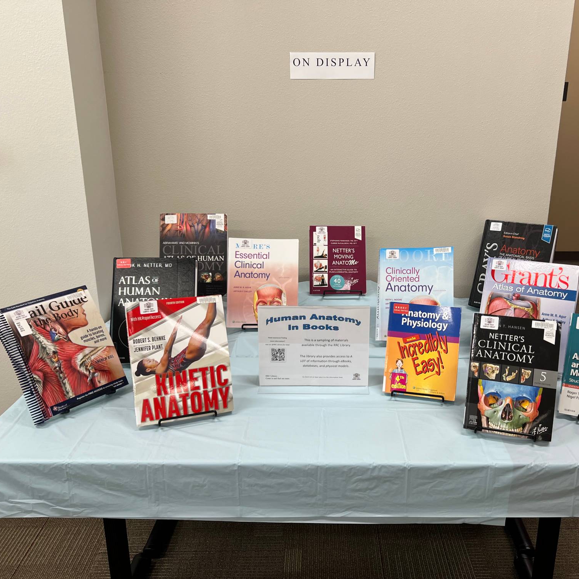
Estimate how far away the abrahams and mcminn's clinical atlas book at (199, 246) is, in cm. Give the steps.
Edge pixels: (198, 213), (198, 295)
Physical size ≈ 30.1 cm
Apparent size = 295 − 213 = 82 px
Focal length ≈ 530 px
Depth = focal length × physical size ÷ apparent size = 530 × 30.1 ÷ 82 = 194.5 cm
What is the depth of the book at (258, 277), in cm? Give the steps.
Edge pixels: (255, 238), (255, 324)
Physical size ≈ 29.6 cm
Apparent size = 324 − 238 = 86 px
Depth = focal length × physical size ÷ apparent size = 530 × 29.6 ÷ 86 = 182.4 cm
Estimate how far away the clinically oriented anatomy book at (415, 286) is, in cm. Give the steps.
Edge pixels: (385, 248), (385, 340)
Physical size ≈ 30.3 cm
Apparent size = 340 − 248 = 92 px
Depth = focal length × physical size ÷ apparent size = 530 × 30.3 ÷ 92 = 174.6 cm
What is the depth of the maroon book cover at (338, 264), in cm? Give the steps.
Edge pixels: (337, 225), (337, 294)
Physical size ≈ 26.6 cm
Apparent size = 294 − 225 = 69 px
Depth = focal length × physical size ÷ apparent size = 530 × 26.6 ÷ 69 = 204.3 cm
